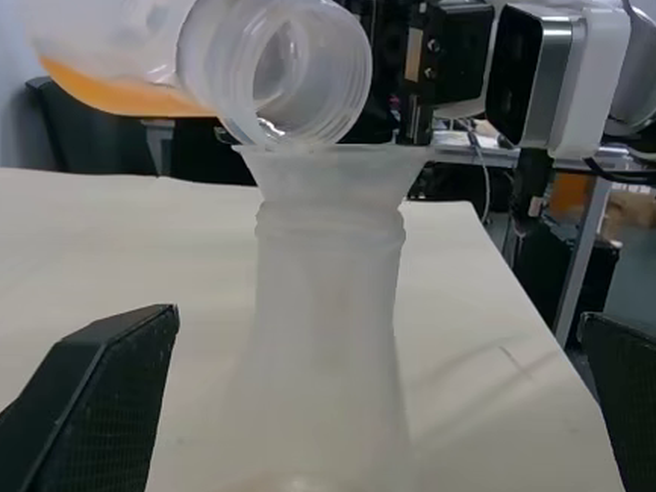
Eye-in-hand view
Question: Is the gap between the camera and the surface at (511, 367) smaller than 73 centimetres?
Answer: Yes.

Question: Determine whether the surface at (567, 135) is positioned farther from the camera than the surface at (612, 400).
Answer: Yes.

Question: Camera-to-surface at (356, 80) range?
Answer: Approximately 15.8 centimetres.

Question: From the viewpoint of this shot, is the surface at (591, 114) under 8 centimetres away?
Answer: No.

